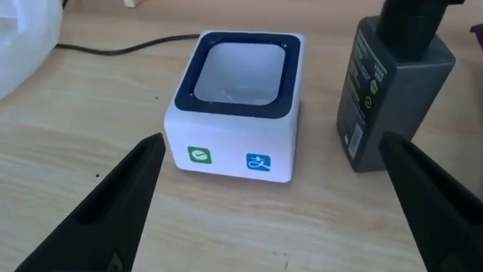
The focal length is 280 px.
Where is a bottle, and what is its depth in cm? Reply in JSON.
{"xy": [402, 59], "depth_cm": 14.7}
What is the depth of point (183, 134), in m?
0.198
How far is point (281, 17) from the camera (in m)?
0.390
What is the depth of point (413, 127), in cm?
18.1
